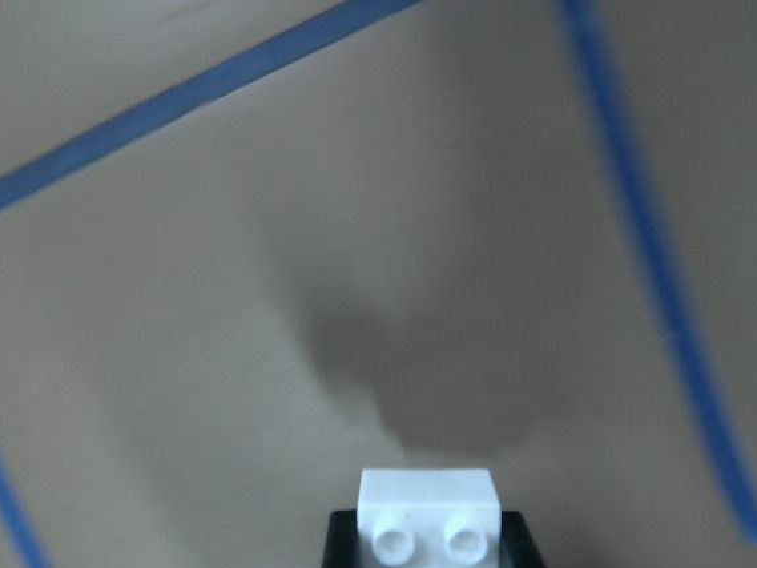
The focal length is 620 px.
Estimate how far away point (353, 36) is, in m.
0.200
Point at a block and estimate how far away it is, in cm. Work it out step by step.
Position in the image: (429, 524)
Edges: (359, 550), (496, 550)
Apparent size = 496 - 359 = 137 px
Physical size: about 3.1 cm
Distance from the camera = focal length * physical size / apparent size = 620 * 3.1 / 137 = 14.0 cm
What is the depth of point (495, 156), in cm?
20.1
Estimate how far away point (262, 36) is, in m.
0.202
